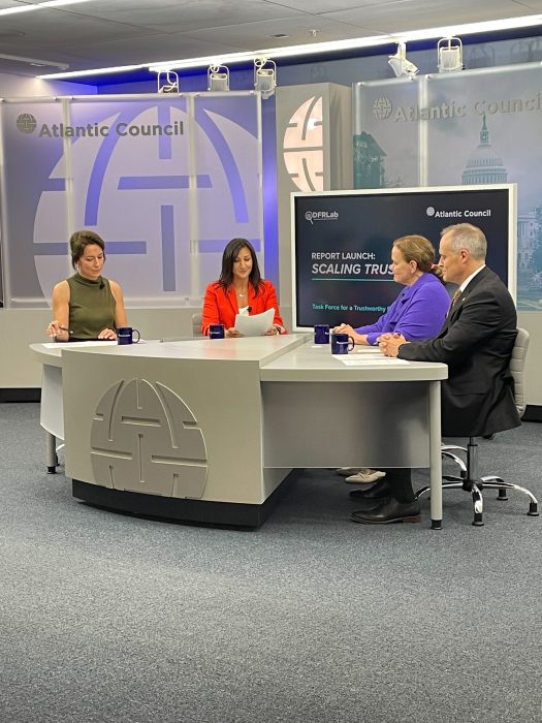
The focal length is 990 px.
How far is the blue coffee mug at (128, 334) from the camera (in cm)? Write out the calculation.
Opposite edges: (116, 335), (140, 335)
Actual span ≈ 12.8 cm
Span in the image = 140 - 116 = 24 px
Distance from the camera = focal length × actual span / span in the image = 990 × 12.8 / 24 = 528.0 cm
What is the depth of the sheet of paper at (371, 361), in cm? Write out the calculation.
Opposite edges: (341, 361), (407, 361)
Actual span ≈ 30.5 cm
Span in the image = 407 - 341 = 66 px
Distance from the camera = focal length × actual span / span in the image = 990 × 30.5 / 66 = 457.5 cm
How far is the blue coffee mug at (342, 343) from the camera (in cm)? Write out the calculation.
Opposite edges: (330, 343), (354, 343)
Actual span ≈ 11.6 cm
Span in the image = 354 - 330 = 24 px
Distance from the camera = focal length × actual span / span in the image = 990 × 11.6 / 24 = 478.5 cm
